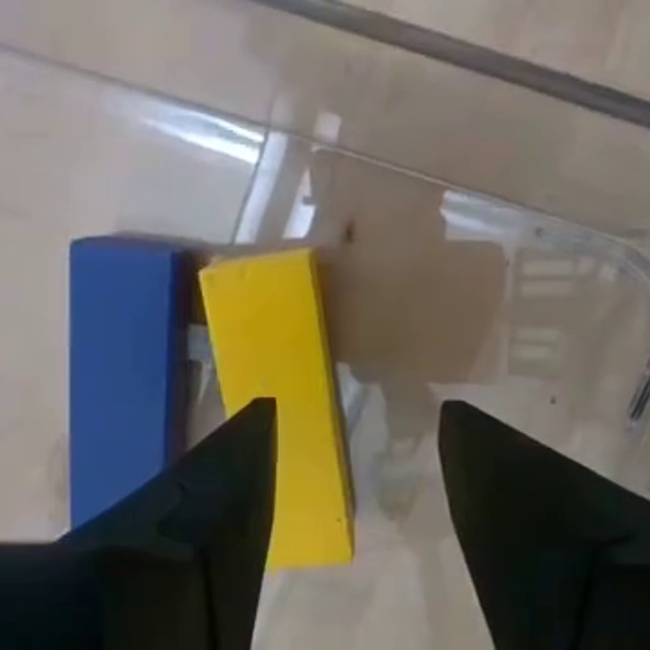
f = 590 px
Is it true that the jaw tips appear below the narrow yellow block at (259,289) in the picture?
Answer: Yes
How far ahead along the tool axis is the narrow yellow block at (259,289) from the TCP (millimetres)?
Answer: Roughly 20 millimetres
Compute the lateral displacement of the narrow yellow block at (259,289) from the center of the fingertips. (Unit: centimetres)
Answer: 2.1 centimetres to the left
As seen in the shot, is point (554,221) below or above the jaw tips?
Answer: Above
